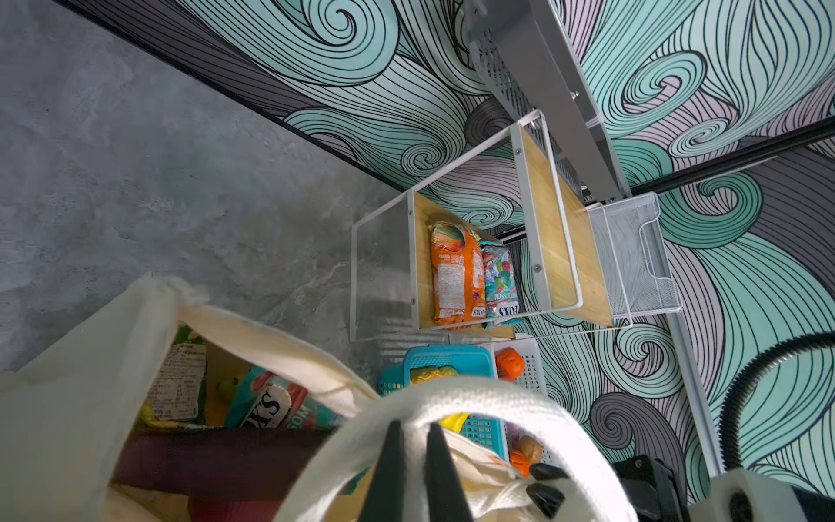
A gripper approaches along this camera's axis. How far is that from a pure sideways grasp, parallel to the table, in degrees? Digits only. 39
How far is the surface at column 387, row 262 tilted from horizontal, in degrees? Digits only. 1
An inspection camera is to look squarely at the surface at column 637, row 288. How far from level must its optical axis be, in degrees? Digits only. 5
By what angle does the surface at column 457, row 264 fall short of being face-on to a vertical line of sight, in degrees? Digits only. 13
